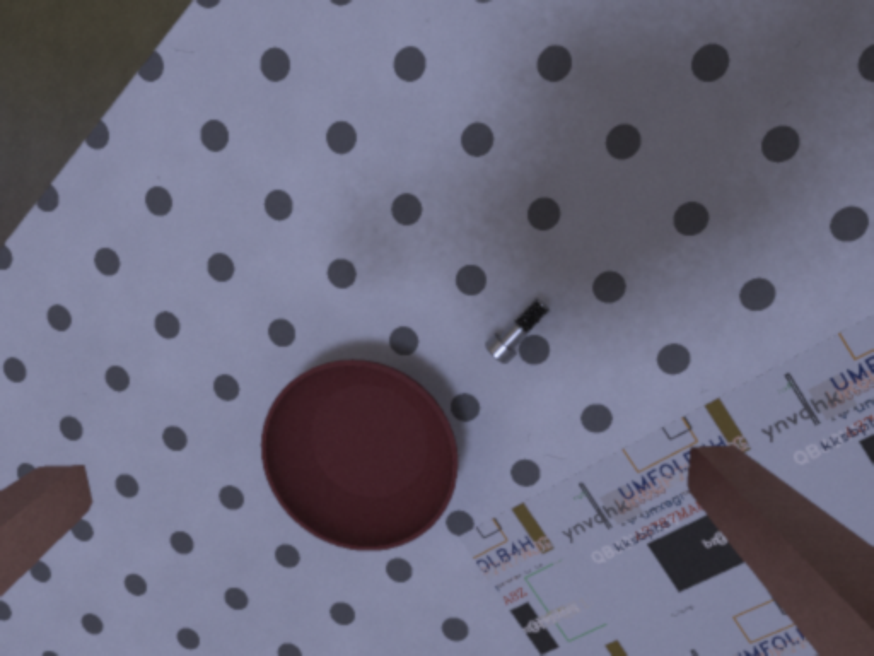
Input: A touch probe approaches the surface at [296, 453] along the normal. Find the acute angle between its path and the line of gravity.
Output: 40°
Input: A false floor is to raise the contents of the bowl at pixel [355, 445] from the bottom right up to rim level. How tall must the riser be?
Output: 2 cm
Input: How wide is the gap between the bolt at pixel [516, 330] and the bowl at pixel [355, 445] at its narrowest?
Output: 3 cm
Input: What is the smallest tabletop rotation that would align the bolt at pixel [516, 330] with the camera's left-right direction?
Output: 49°
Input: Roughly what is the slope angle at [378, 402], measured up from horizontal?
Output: 0°
